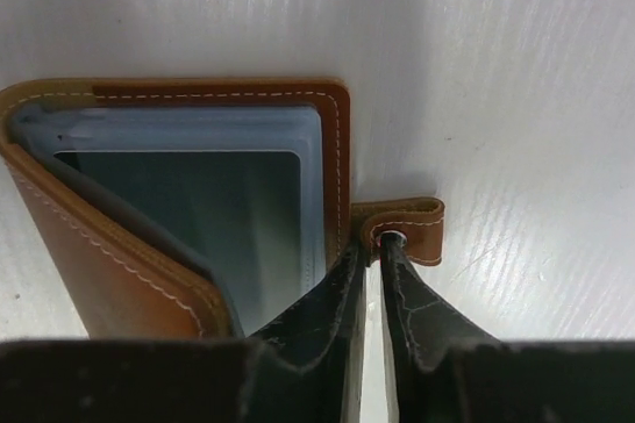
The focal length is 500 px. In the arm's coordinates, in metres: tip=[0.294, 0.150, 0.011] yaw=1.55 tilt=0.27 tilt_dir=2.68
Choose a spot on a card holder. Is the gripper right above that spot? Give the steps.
Card holder: at (144, 293)
Where the gripper would land: (371, 250)
Gap right in the image ≈ -0.049 m
Gap up in the image ≈ 0.030 m (as if seen from straight overhead; perspective puts the point's pixel below the landing spot)
Image right, in the arm's axes = (cos(yaw), sin(yaw)) = (cos(1.55), sin(1.55)) = (0.021, 1.000)
Image up, in the arm's axes = (-sin(yaw), cos(yaw)) = (-1.000, 0.021)
Move = gap right × image right + gap up × image up = -0.049 × (0.021, 1.000) + 0.030 × (-1.000, 0.021) = (-0.031, -0.048) m
New position = tip + move = (0.294, 0.150) + (-0.031, -0.048) = (0.263, 0.102) m
Distance to move = √((-0.031)² + (-0.048)²) = 0.057 m
Lined up (within 0.02 m)? 0.057 ≥ 0.02, so no
